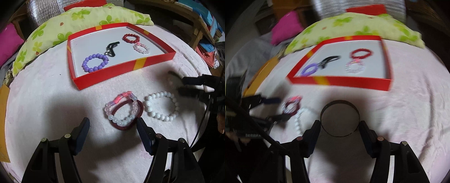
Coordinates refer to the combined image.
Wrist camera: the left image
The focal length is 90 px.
From where the picture was taken, the red box located at (x=126, y=67) is about 0.151 meters away.
The estimated depth of the surface at (x=45, y=111) from the camera is 0.135 meters.
Of the surface at (x=135, y=62) and the surface at (x=118, y=154), the more remote from the camera is the surface at (x=135, y=62).
The surface at (x=60, y=82) has a depth from the camera of 0.168 meters.
Looking through the camera, the surface at (x=179, y=108) is about 0.129 meters away.
The camera sees the surface at (x=86, y=148) at a depth of 0.110 meters.
Looking through the camera, the surface at (x=132, y=121) is about 0.125 meters away.
